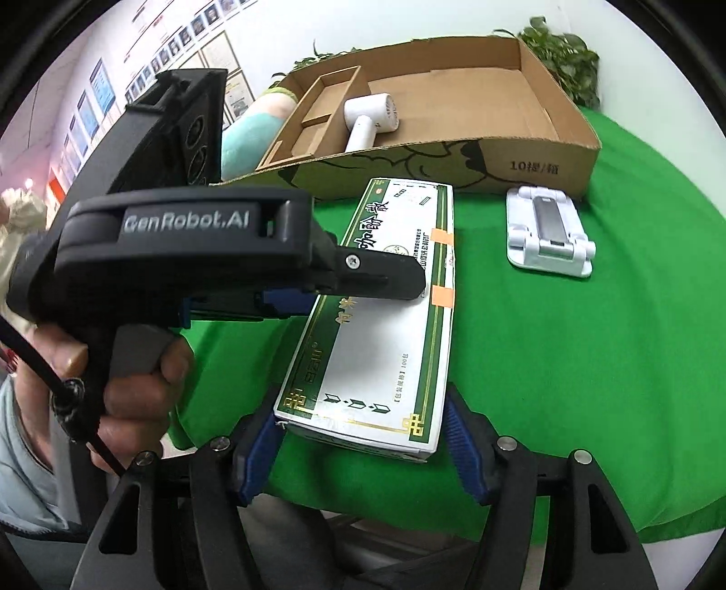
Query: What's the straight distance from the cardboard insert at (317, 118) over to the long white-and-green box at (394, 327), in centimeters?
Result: Around 35.1 cm.
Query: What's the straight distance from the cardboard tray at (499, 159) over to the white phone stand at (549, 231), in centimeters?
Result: Around 8.4 cm.
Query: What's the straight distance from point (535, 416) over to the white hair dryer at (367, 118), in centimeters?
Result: Around 34.3 cm.
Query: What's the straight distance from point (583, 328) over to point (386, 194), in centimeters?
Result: Around 15.2 cm.
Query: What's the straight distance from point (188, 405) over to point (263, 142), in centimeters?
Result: Around 29.8 cm.
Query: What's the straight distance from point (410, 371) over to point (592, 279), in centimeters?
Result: Around 15.1 cm.
